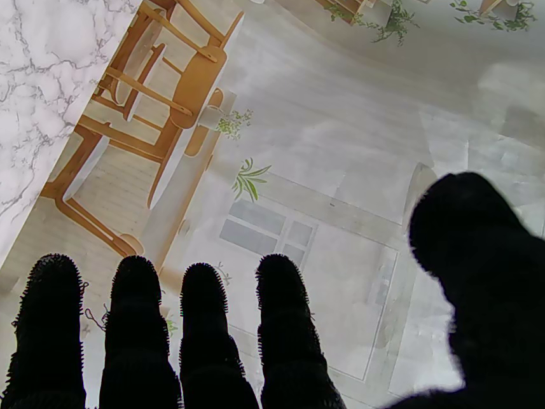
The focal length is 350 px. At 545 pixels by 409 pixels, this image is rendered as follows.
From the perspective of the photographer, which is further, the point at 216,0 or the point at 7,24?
the point at 216,0

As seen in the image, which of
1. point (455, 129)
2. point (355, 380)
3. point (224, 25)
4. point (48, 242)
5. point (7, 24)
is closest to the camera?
point (7, 24)

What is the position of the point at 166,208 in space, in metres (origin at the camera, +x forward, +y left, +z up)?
(0.563, 0.179, -0.007)

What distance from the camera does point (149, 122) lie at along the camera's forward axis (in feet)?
1.898

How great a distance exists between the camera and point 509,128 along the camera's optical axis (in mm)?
796

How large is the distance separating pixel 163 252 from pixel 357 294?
1.078 ft

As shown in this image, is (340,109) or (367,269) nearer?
(367,269)

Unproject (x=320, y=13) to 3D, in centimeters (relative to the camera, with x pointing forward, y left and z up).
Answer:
(76.4, -9.9, 41.1)

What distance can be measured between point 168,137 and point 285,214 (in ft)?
0.803

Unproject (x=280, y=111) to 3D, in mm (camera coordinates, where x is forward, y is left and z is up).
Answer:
(675, -12, 178)

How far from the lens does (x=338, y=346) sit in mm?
581

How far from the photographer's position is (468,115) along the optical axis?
779 mm

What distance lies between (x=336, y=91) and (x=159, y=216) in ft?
1.427

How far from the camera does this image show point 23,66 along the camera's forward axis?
0.258 m

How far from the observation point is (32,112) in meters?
0.302

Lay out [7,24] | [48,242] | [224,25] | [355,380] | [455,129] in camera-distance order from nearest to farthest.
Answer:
[7,24], [48,242], [355,380], [224,25], [455,129]

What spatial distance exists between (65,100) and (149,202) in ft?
0.763

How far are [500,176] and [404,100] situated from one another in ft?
0.775

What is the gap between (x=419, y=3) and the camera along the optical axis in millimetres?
885

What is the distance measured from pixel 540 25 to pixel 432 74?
0.353m

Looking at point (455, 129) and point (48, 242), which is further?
point (455, 129)

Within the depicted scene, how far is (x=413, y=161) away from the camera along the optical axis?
0.711 metres

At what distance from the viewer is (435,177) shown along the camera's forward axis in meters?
0.713
